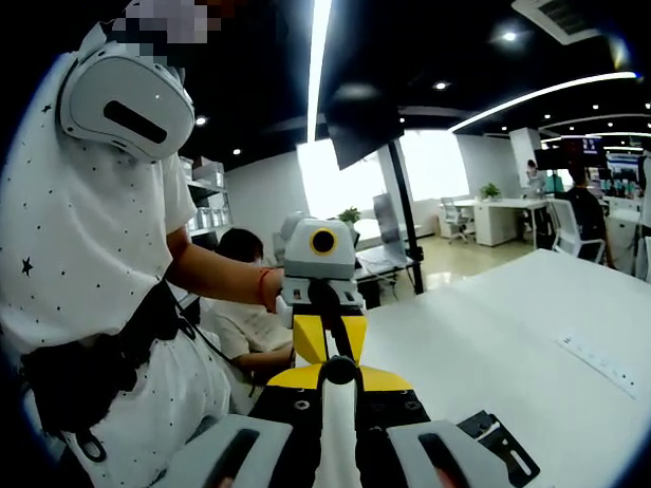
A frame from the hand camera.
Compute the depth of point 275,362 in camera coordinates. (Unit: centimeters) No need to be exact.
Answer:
Approx. 79 centimeters.
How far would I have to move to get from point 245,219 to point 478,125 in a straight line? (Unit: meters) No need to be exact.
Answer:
Approx. 6.12 meters.
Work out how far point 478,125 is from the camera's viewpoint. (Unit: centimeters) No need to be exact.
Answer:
Approx. 412 centimeters.
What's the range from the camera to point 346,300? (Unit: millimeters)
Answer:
Approx. 210 millimeters.
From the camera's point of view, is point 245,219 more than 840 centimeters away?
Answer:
Nope.
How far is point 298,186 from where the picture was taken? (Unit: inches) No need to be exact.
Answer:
Approx. 178 inches.
